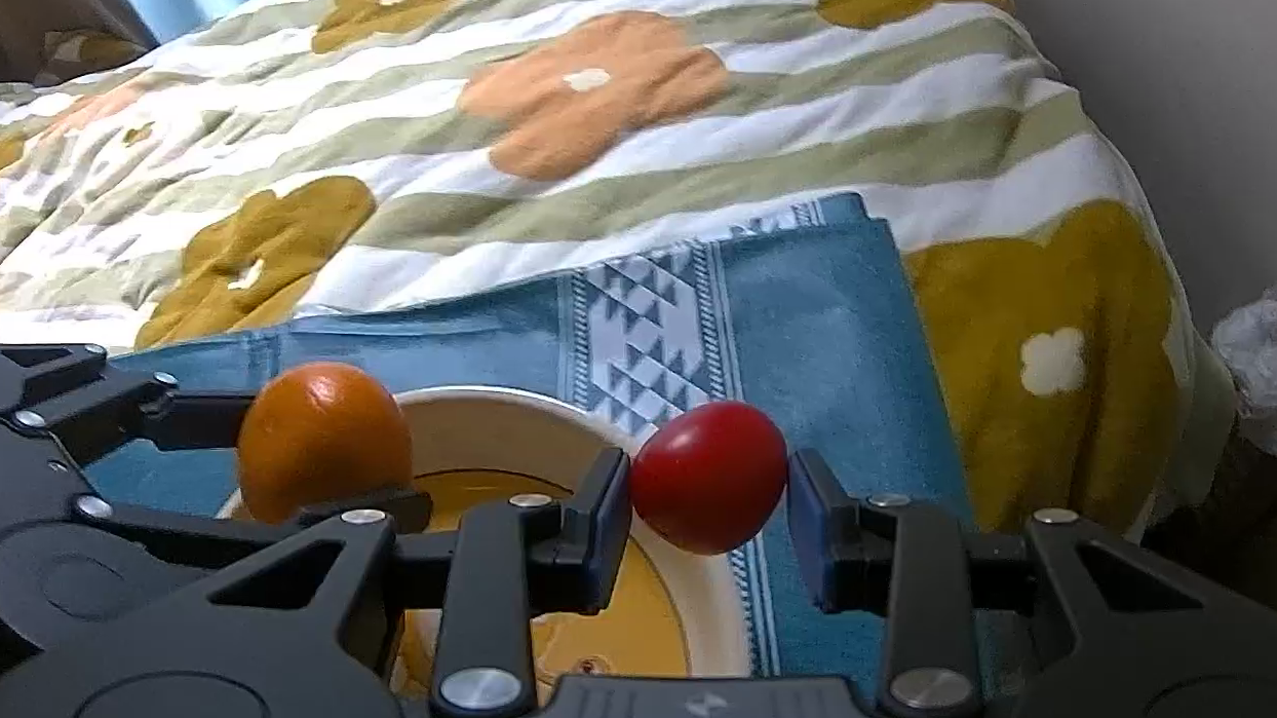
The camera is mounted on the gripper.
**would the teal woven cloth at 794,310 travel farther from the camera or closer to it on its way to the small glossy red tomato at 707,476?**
Closer

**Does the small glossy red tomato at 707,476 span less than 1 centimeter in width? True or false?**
False

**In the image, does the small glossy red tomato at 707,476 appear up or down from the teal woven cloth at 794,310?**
Down

